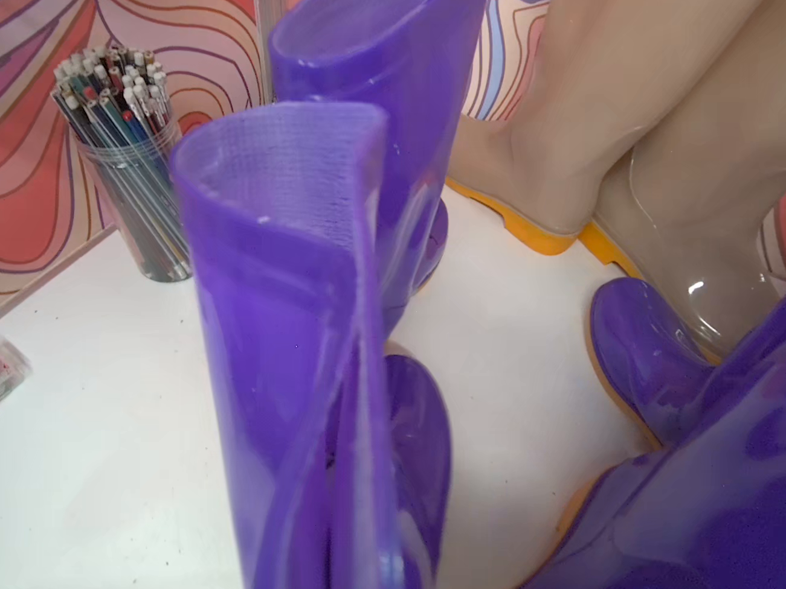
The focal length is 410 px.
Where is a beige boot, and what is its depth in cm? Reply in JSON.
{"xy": [649, 9], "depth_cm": 29.2}
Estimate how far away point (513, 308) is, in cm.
41.7
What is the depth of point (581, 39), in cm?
34.1
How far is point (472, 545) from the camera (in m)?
0.296
